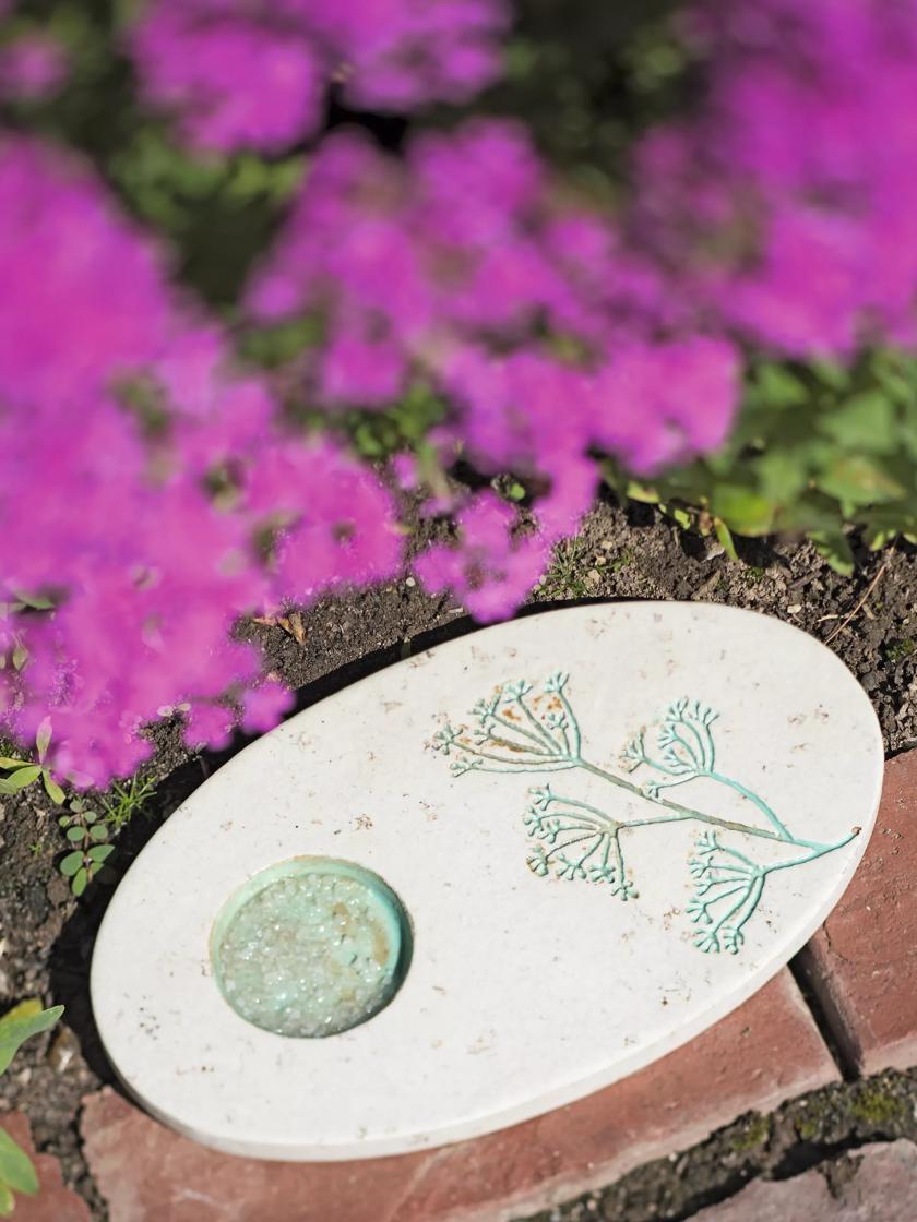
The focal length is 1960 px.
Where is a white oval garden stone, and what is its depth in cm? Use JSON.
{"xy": [501, 872], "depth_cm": 59.8}
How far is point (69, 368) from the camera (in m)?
0.410
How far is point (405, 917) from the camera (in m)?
0.593
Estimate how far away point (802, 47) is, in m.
0.419
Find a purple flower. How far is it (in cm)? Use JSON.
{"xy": [485, 560], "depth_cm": 67.9}
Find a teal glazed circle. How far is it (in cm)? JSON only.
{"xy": [311, 947], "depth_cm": 59.2}
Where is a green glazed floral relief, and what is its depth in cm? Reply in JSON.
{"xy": [598, 833], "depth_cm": 60.3}
